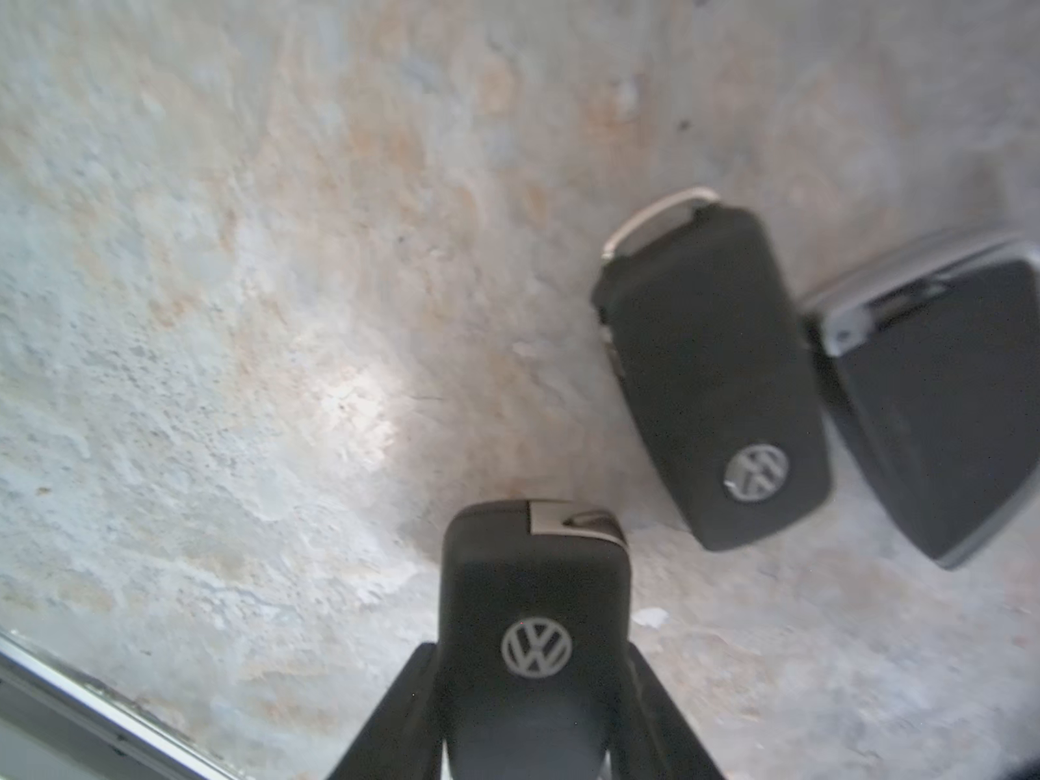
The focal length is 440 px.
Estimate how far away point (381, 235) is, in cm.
8.2
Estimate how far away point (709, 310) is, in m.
0.07
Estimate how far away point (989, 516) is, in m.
0.10
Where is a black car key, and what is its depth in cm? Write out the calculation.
Pixel: (709, 353)
Edge pixels: (652, 204), (777, 530)
Size in the image = sqrt((777 - 652)^2 + (530 - 204)^2) = 349 px
Actual size ≈ 6.6 cm
Distance = focal length * actual size / size in the image = 440 * 6.6 / 349 = 8.3 cm
